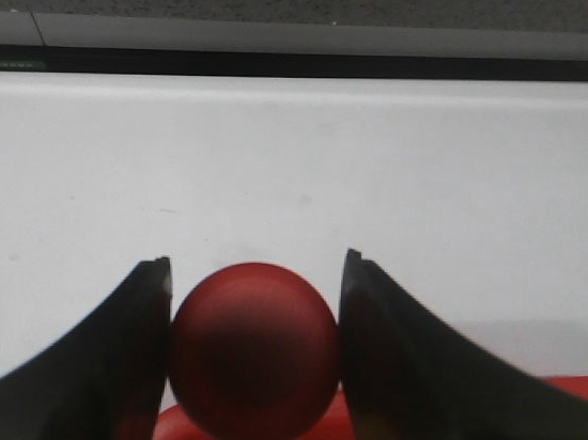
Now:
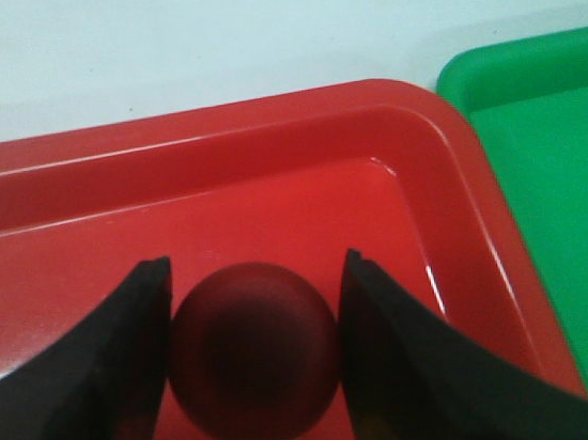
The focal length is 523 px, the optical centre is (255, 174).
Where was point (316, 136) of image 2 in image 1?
hidden
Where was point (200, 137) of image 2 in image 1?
hidden
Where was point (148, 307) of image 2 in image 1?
on the gripper
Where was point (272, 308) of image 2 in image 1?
moved
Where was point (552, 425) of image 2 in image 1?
on the gripper
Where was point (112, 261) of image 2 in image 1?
out of view
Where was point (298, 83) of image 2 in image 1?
[523, 348]
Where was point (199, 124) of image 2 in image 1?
hidden
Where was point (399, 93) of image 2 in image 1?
out of view
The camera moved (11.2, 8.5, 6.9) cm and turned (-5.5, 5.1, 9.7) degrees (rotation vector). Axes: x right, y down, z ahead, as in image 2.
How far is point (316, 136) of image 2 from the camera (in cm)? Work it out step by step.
In image 1: hidden, so can't triangulate
Depth ≈ 20.8 cm
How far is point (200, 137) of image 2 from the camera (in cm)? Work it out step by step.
In image 1: hidden, so can't triangulate
Depth ≈ 19.1 cm
